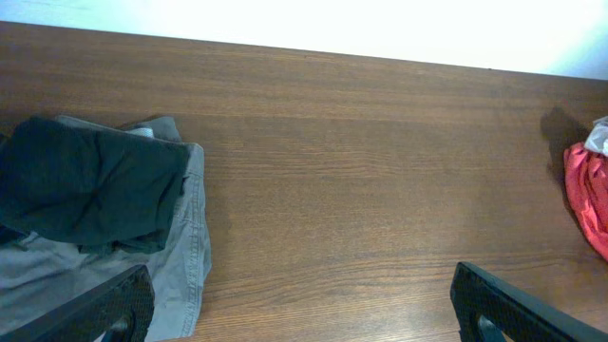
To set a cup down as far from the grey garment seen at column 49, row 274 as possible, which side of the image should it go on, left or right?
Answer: right
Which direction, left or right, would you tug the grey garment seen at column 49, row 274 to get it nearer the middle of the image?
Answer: right
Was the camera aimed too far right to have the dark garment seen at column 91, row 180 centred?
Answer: yes
